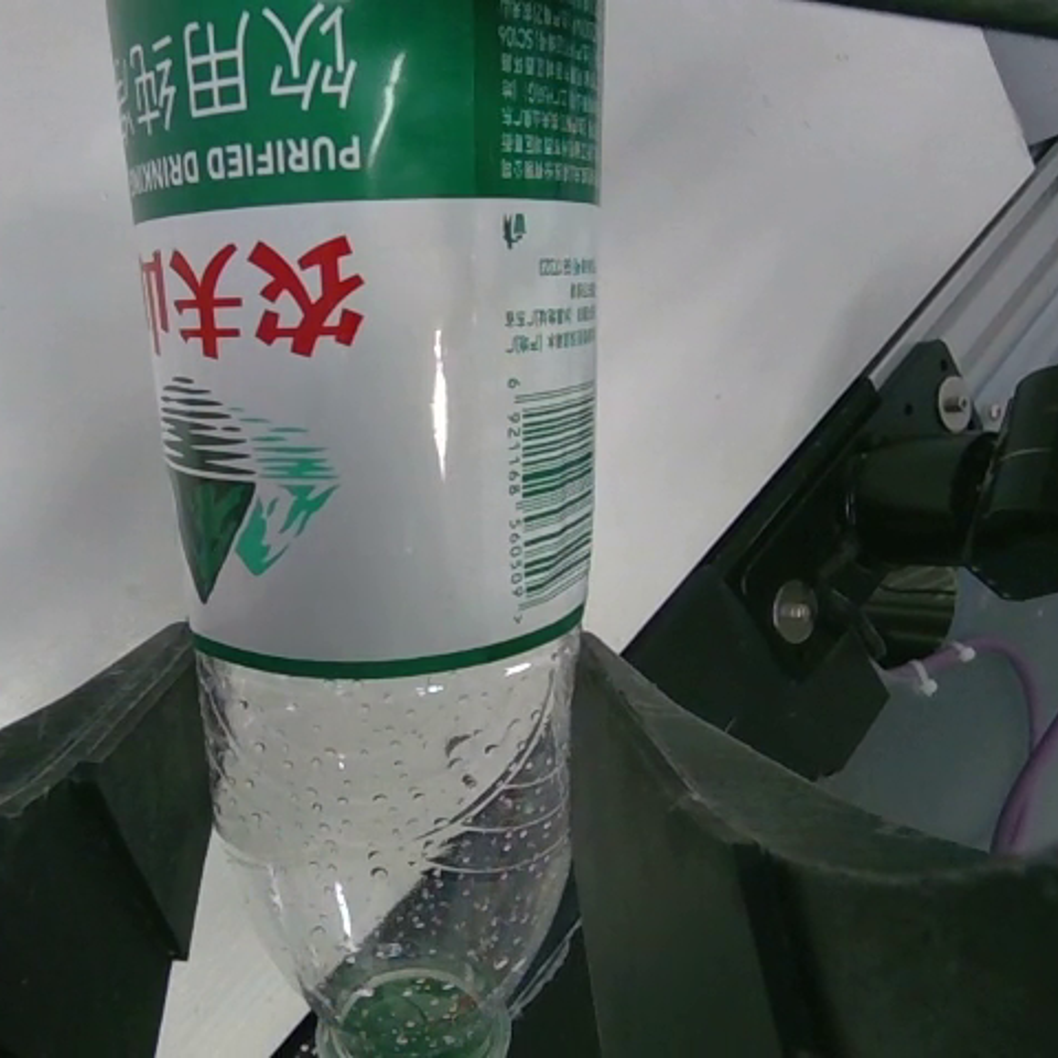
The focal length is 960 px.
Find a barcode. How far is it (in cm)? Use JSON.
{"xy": [554, 419], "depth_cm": 11.5}
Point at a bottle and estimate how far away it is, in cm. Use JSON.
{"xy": [358, 137], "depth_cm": 9.8}
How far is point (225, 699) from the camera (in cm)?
12.4
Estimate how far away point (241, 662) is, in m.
0.12
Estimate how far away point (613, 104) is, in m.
0.40
